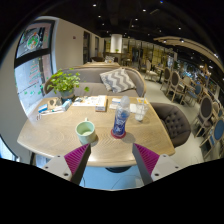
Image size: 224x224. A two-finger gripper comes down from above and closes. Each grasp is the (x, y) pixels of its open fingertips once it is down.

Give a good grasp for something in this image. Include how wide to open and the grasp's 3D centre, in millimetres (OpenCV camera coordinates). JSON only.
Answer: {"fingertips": [[115, 103], [133, 105]], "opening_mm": 78, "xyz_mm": [52, -29, 367]}

